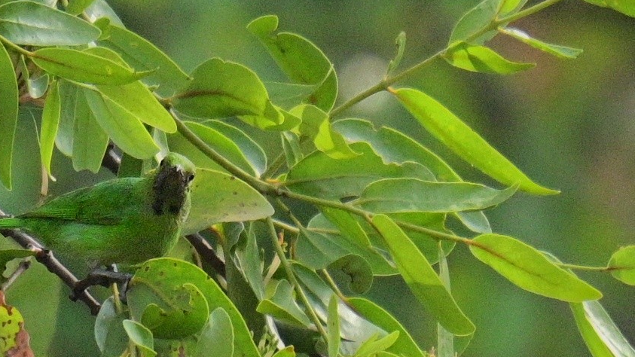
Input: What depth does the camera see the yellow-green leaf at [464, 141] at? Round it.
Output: About 100 centimetres from the camera.
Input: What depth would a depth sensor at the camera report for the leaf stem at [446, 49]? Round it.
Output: The depth is 100 centimetres.
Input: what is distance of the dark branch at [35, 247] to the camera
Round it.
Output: 105 centimetres, roughly.
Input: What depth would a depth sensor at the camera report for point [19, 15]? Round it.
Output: Approximately 92 centimetres.
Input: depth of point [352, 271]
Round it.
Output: The camera is 100 centimetres from point [352, 271].
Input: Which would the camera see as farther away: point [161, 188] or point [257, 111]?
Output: Point [161, 188].
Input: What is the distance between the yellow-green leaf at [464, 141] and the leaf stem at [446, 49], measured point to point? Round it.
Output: About 6 centimetres, straight-line.
